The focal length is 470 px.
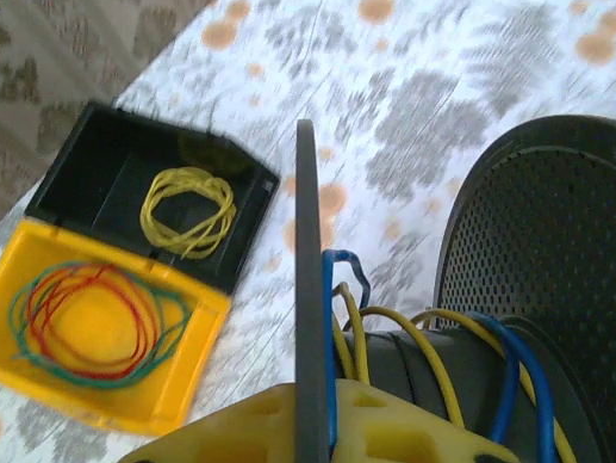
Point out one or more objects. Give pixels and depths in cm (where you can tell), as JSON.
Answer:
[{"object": "black box", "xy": [75, 176], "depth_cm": 41.6}, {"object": "yellow cable", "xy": [430, 357]}, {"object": "blue cable", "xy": [509, 389]}]

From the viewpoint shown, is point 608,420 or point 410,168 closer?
point 608,420

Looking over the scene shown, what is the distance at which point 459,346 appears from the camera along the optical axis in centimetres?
12.7

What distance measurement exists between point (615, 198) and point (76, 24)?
0.466 meters

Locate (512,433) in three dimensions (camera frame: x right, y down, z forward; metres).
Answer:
(0.047, 0.047, 0.106)

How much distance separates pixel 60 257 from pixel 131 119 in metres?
0.134

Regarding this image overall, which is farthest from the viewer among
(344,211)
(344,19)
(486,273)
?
(344,19)

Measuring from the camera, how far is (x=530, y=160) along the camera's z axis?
0.133 m

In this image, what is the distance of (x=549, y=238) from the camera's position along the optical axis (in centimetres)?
12.6

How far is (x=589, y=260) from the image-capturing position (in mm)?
110

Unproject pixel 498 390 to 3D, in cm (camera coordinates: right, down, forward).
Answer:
(4.8, 4.0, 11.6)

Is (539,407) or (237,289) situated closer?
(539,407)

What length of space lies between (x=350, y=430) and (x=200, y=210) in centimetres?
40.1

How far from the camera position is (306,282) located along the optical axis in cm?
7.0

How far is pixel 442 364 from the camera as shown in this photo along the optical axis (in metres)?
0.114

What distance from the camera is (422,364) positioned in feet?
0.385

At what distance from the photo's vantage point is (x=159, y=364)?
0.405 meters

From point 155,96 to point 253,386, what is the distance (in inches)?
12.84
